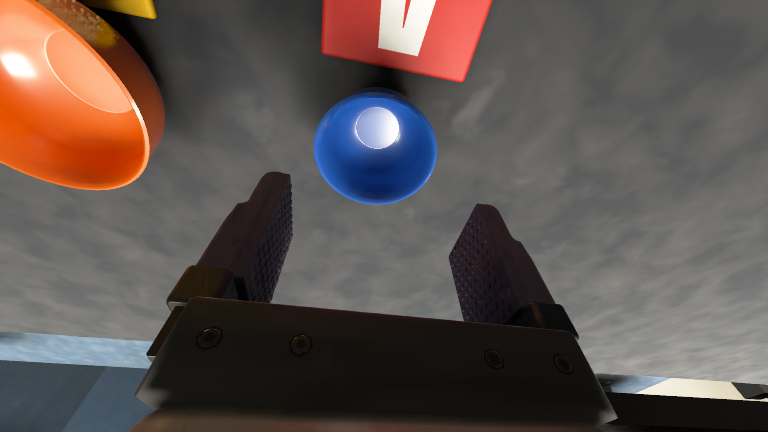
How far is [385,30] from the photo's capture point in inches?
6.84

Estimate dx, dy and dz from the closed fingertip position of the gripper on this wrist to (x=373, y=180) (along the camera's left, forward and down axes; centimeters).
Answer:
(0.6, 8.8, -3.0)

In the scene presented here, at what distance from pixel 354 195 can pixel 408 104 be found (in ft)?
0.248

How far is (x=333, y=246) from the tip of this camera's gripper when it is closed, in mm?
193

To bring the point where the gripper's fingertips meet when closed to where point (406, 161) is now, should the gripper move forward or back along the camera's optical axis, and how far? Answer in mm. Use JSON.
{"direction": "forward", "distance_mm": 86}

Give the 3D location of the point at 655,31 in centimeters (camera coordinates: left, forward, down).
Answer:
(-17.6, 18.0, -12.0)

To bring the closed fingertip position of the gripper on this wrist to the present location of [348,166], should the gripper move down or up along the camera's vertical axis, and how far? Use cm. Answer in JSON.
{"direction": "up", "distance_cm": 4.1}

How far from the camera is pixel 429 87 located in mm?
202

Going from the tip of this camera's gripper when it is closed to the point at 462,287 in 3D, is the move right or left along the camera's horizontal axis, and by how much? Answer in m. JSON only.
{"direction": "right", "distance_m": 0.037}

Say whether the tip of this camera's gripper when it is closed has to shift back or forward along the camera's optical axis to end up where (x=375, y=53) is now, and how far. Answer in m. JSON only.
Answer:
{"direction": "forward", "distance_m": 0.051}

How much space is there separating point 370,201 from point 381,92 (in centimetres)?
7.7

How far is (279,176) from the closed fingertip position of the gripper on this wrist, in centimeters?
4.8

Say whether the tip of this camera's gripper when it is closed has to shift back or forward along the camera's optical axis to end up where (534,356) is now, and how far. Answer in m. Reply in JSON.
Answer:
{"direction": "back", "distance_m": 0.065}

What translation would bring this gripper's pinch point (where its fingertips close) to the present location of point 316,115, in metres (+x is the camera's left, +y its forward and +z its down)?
(0.050, 0.084, -0.080)

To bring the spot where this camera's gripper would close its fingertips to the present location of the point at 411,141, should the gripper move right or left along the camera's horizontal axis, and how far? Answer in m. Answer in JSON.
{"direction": "right", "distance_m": 0.023}

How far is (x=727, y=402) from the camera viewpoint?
0.881 meters

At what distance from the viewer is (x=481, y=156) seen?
24.0cm

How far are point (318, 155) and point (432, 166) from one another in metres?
0.075

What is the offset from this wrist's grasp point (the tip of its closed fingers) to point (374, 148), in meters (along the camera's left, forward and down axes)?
(0.006, 0.093, -0.057)

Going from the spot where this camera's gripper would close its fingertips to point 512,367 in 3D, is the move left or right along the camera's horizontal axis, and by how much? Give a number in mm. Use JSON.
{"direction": "right", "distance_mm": 31}
